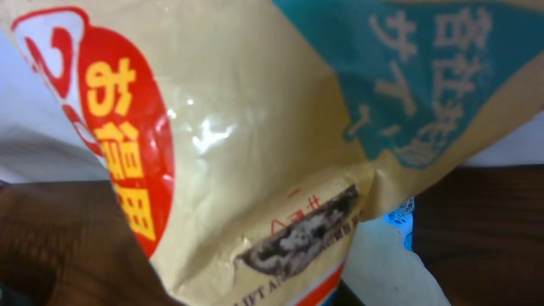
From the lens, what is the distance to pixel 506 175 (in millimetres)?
212

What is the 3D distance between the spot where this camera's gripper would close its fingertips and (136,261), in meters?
0.298

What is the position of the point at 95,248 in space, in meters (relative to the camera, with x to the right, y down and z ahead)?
(-0.237, 0.132, 0.372)

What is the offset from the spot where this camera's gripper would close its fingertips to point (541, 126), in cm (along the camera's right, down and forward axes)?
(18.0, -5.2, 8.7)

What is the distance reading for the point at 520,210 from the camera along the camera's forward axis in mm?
197

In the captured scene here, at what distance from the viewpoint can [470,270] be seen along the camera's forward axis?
0.189 m

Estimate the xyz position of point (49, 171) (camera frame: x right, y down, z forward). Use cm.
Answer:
(-39.9, 3.5, 49.5)

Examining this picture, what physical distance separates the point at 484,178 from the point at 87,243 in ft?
1.553

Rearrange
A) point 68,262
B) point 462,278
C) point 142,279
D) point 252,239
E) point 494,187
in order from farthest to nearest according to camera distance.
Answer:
point 68,262 → point 142,279 → point 494,187 → point 462,278 → point 252,239

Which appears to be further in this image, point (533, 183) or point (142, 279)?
point (142, 279)

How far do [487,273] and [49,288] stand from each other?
489 mm

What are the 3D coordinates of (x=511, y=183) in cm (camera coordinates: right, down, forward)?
(18.4, 2.4, 20.8)

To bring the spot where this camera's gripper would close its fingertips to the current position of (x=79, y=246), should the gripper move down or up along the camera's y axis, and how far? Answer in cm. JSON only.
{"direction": "down", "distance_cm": 10.1}

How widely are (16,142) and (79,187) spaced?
0.120 metres

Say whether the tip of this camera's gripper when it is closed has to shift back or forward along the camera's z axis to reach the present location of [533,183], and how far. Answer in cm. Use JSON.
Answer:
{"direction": "forward", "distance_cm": 10.8}

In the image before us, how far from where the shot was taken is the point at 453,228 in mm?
208

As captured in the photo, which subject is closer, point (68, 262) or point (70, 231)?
point (68, 262)

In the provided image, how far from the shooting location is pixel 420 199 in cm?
23.0

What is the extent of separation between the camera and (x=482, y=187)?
0.215 meters

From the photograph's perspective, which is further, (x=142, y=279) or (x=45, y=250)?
(x=45, y=250)

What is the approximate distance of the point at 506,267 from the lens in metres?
0.182

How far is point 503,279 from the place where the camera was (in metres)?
0.179

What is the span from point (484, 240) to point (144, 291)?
319 millimetres

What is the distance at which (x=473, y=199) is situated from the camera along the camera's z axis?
213 mm

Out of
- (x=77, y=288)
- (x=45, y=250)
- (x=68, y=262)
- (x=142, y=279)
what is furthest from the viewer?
(x=45, y=250)

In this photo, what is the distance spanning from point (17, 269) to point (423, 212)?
571mm
